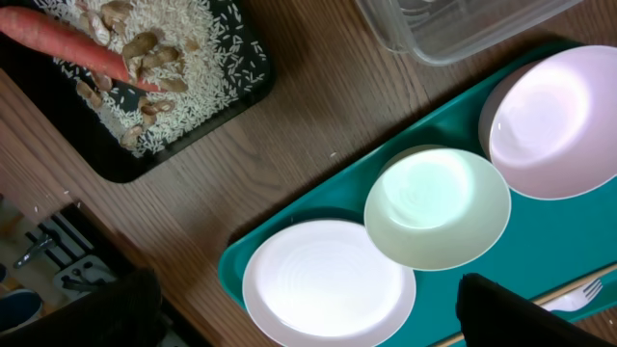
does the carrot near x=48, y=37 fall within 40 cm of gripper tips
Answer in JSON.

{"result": true}

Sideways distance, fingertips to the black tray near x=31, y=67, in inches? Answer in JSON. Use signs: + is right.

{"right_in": -9.6}

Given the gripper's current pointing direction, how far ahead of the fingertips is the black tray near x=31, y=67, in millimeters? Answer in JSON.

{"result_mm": 214}

